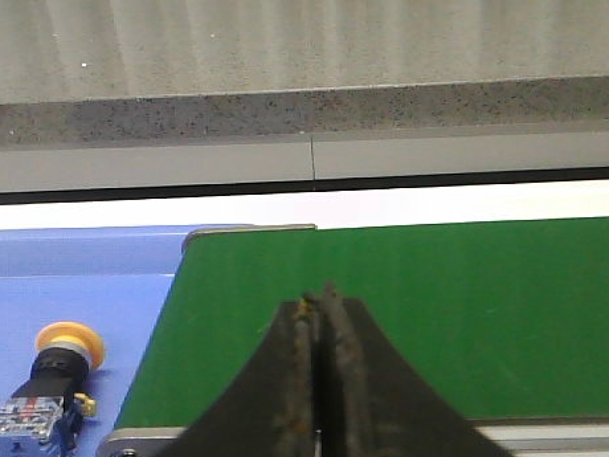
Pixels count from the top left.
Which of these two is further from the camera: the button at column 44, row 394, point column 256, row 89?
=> point column 256, row 89
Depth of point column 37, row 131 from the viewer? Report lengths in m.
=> 0.553 meters
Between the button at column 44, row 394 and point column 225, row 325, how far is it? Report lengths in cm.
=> 9.8 centimeters
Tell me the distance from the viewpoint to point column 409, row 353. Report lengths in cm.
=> 28.3 centimeters
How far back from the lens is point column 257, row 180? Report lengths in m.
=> 0.579 meters
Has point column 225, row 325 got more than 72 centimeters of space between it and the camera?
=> no
